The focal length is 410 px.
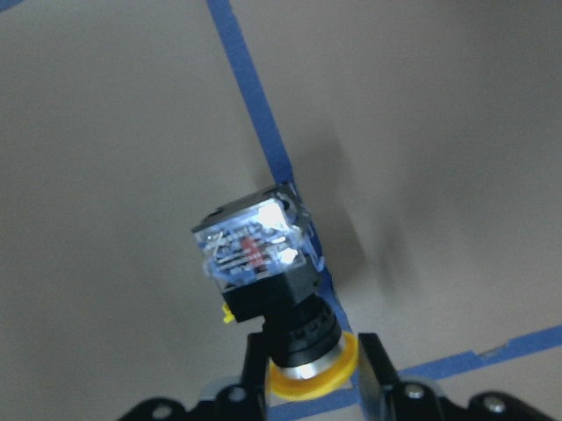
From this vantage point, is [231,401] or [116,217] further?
[116,217]

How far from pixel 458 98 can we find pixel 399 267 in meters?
0.078

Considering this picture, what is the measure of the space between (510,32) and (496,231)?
3.31 inches

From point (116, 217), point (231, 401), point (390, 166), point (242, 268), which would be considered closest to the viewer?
point (231, 401)

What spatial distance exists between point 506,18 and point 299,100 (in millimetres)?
91

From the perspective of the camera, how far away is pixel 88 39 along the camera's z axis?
0.191 meters

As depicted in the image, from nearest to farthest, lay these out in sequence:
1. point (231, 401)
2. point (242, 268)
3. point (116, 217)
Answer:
point (231, 401)
point (242, 268)
point (116, 217)

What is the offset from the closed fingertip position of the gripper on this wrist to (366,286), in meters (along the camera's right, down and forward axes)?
(0.027, -0.023, 0.030)

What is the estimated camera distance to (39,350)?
219 millimetres

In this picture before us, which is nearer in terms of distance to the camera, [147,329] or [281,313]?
[281,313]

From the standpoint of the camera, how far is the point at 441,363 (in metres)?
0.191

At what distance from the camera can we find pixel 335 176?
0.185m

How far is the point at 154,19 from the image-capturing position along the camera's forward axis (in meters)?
0.186

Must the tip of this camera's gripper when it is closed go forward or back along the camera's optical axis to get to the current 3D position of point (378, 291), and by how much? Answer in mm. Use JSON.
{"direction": "forward", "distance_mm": 30}

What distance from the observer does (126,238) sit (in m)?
0.203

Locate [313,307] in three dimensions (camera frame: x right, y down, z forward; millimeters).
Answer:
(11, 34, 144)

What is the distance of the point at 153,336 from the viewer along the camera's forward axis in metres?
0.209

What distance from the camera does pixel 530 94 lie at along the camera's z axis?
170 millimetres

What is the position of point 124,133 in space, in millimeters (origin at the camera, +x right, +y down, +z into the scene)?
(-76, -38, 195)

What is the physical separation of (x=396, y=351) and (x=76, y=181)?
17.6cm

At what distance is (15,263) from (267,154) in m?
0.146

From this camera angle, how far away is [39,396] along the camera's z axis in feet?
0.733

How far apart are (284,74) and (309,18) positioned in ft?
0.085

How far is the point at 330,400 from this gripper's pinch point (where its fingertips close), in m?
0.055

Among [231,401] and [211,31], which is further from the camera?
[211,31]

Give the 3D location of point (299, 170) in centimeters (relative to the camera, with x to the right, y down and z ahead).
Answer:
(0.8, -1.9, 18.7)

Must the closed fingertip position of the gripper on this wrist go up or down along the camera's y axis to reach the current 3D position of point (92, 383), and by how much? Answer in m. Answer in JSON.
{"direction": "down", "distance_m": 0.035}
